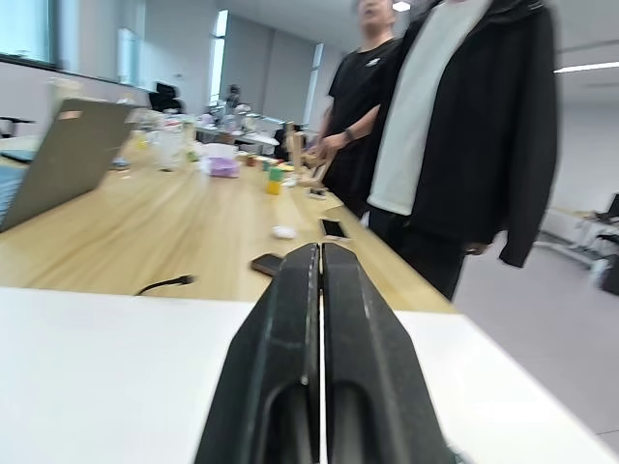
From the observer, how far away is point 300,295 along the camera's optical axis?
6.8 cm

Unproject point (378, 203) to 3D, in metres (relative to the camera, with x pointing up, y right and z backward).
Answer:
(0.143, 0.220, -0.968)

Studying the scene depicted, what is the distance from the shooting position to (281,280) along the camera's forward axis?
0.073 meters

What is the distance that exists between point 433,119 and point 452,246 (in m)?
0.354

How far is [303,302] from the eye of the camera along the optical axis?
0.219 ft

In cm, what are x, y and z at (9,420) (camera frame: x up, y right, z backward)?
(-13.1, -22.8, -21.3)

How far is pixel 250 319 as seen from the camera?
0.064 meters

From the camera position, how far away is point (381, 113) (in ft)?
3.282

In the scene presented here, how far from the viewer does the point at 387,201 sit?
37.01 inches

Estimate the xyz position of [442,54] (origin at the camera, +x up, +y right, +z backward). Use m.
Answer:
(0.516, 0.350, -0.788)

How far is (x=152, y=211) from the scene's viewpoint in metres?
0.633

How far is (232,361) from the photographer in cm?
6.1

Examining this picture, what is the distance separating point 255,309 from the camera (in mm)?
66
